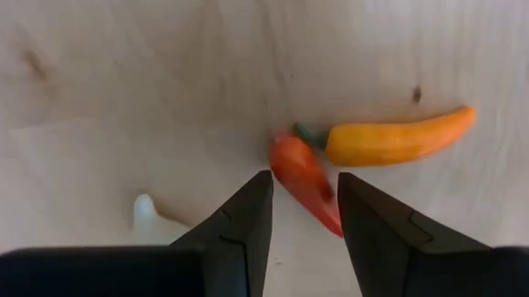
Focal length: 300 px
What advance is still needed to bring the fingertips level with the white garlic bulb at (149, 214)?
0.7 cm.
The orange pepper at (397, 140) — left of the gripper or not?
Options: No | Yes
No
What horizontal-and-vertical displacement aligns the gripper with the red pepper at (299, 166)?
Left by 0.3 cm; up by 1.0 cm.
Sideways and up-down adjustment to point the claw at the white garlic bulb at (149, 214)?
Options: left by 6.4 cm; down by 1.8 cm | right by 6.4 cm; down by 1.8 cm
left by 6.4 cm; down by 1.8 cm
